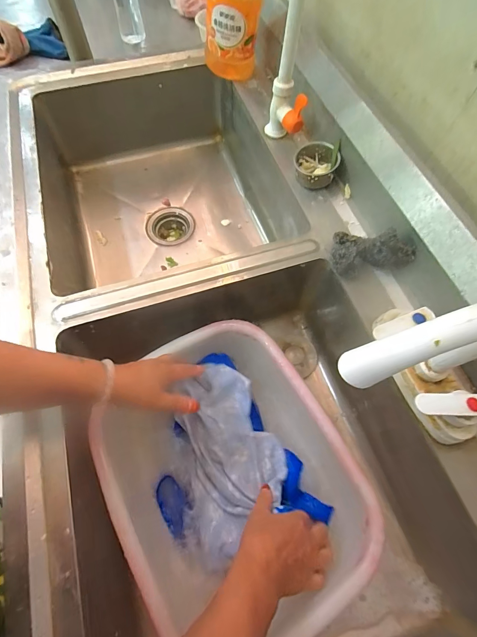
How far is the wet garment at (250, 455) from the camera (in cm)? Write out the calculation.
Opposite edges: (213, 352), (326, 524)
Real span: about 31.3 cm
Span in pixels = sqrt((326 - 213)^2 + (524 - 352)^2) = 206 px
Focal length: about 330 px
Distance = focal length * real span / span in pixels = 330 * 31.3 / 206 = 50.1 cm
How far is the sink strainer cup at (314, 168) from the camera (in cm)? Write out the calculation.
Opposite edges: (317, 141), (317, 189)
Real span: about 8.2 cm
Span in pixels = 189 - 141 = 48 px
Distance = focal length * real span / span in pixels = 330 * 8.2 / 48 = 56.4 cm
